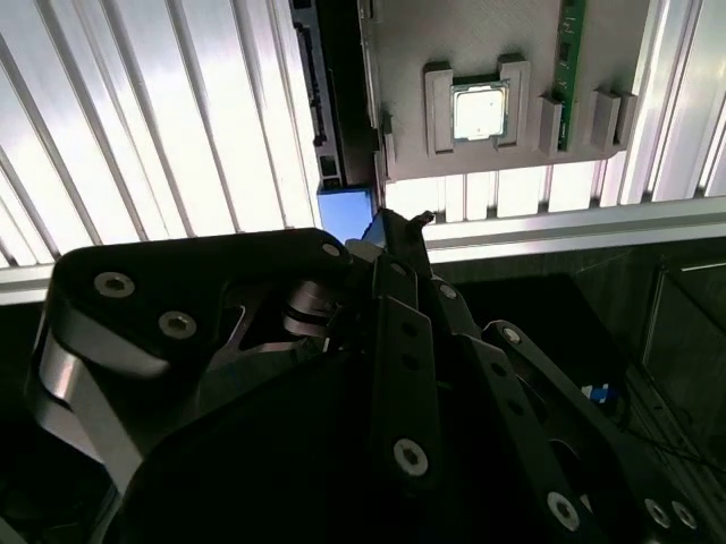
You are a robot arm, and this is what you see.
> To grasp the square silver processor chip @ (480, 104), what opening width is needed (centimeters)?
approx. 3.4 cm
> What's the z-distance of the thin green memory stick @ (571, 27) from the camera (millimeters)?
approx. 258 mm
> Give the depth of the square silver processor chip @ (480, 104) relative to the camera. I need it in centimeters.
approx. 28.6 cm
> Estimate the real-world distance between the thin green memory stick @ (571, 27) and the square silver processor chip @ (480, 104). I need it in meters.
approx. 0.064 m
